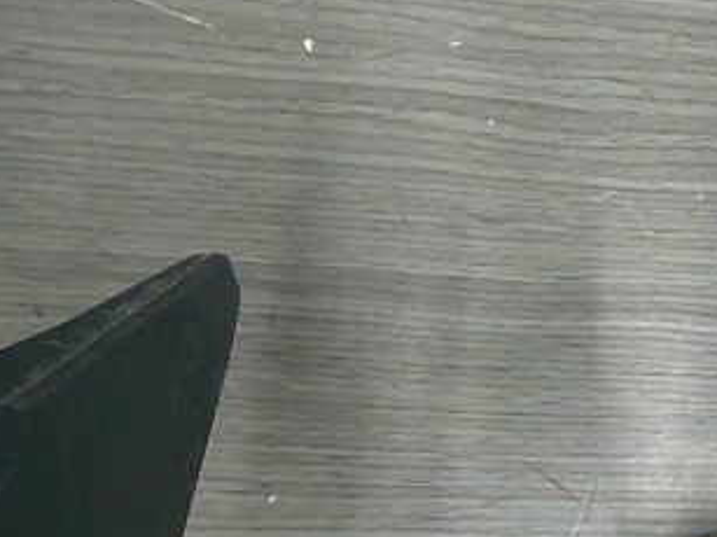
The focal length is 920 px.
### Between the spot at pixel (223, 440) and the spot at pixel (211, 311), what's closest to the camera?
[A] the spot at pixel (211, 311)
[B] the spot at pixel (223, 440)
A

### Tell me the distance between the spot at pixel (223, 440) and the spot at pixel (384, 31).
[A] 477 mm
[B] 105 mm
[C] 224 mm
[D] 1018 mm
B

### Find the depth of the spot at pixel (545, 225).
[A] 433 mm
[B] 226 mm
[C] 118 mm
B

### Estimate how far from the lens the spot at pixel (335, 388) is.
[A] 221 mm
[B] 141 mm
A

